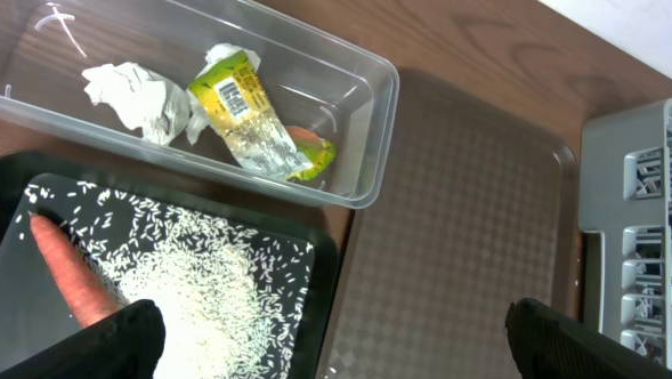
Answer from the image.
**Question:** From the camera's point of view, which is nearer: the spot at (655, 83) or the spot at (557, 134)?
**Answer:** spot at (557, 134)

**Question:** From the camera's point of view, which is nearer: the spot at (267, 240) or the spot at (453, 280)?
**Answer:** spot at (267, 240)

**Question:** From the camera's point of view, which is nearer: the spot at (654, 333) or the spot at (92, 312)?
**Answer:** spot at (92, 312)

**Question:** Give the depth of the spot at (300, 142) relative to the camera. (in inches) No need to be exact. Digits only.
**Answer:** 13

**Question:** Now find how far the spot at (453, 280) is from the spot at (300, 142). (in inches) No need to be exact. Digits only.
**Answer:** 9

